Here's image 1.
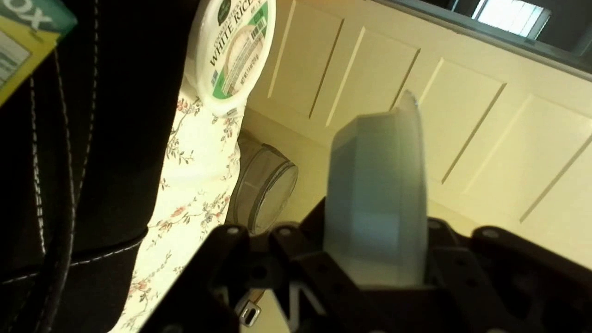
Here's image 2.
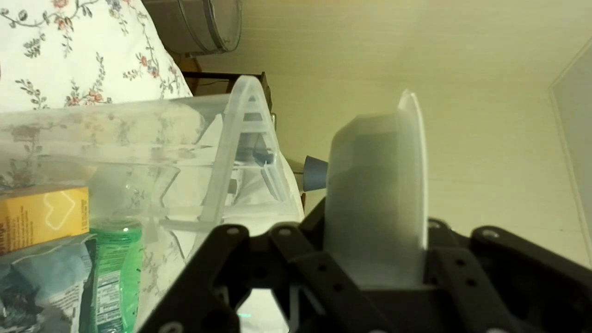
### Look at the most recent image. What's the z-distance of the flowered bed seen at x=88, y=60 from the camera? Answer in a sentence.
The distance from the camera to the flowered bed seen at x=88, y=60 comes out to 0.39 meters.

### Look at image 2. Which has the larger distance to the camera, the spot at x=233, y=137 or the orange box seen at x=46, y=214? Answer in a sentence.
Comparing the orange box seen at x=46, y=214 and the spot at x=233, y=137, the more distant object is the orange box seen at x=46, y=214.

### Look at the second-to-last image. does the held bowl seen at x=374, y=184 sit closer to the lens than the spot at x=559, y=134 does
yes

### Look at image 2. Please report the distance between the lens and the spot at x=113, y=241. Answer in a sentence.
The spot at x=113, y=241 has a depth from the camera of 0.35 meters.

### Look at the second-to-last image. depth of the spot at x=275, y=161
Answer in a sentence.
The distance from the camera to the spot at x=275, y=161 comes out to 1.82 meters.

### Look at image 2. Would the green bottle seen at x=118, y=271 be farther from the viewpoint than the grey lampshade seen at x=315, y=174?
no

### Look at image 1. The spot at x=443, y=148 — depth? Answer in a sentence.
From where the picture was taken, the spot at x=443, y=148 is about 1.48 meters away.

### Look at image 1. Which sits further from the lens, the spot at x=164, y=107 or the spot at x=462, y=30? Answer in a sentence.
Depth comparison of the spot at x=462, y=30 and the spot at x=164, y=107: the farther is the spot at x=462, y=30.

